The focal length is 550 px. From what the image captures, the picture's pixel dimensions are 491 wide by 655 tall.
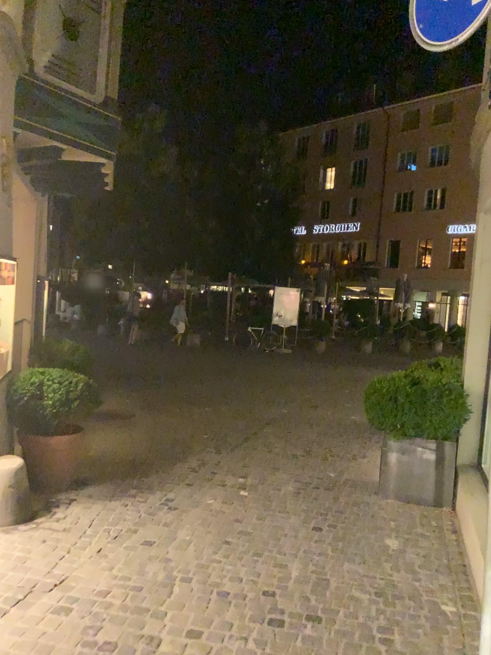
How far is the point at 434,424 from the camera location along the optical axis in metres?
4.55

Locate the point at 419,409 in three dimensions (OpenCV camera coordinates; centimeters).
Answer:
(149, 76, 466)

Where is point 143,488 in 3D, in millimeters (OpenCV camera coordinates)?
(-865, 1436, 4660)

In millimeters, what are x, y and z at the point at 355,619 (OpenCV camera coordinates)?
(580, 1563, 2857)

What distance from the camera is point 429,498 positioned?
4711 mm

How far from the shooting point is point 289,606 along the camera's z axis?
9.63ft

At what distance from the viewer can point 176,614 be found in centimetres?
281

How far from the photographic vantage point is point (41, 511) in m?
4.08

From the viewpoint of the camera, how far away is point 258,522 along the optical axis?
407 cm

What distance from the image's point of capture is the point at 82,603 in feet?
9.36

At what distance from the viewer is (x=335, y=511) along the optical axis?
172 inches

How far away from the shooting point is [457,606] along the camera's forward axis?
9.96 feet

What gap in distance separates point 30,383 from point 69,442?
58cm

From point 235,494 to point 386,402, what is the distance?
1.57 m

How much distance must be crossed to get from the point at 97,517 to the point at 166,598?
127cm
